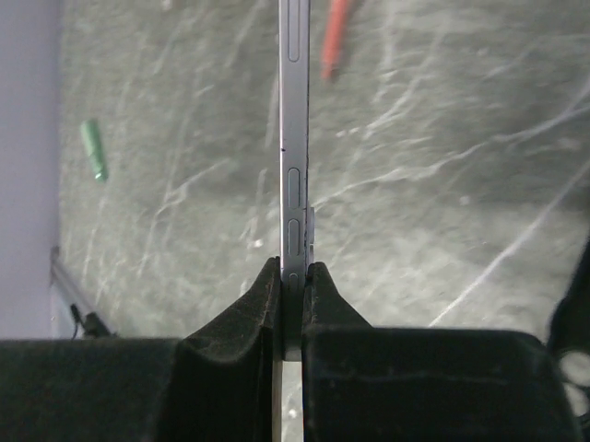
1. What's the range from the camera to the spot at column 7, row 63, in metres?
0.608
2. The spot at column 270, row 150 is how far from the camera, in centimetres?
31.4
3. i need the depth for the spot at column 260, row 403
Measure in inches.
2.1
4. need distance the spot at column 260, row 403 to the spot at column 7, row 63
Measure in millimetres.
742
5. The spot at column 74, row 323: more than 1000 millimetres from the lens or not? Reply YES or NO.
NO
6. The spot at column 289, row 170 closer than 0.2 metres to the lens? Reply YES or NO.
YES
